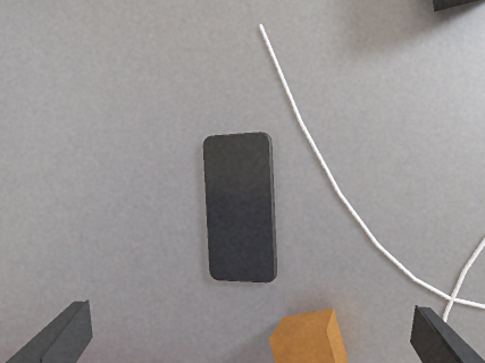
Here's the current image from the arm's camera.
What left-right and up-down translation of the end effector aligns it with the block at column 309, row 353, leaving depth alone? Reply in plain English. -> You'd go 1.9 inches right and 6.4 inches down.
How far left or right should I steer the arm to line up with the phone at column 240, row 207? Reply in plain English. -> 0.7 inches left, roughly.
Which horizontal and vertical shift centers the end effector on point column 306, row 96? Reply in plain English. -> 2.0 inches right and 2.3 inches up in the tool frame.
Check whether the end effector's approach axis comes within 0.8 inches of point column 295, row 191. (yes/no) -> No
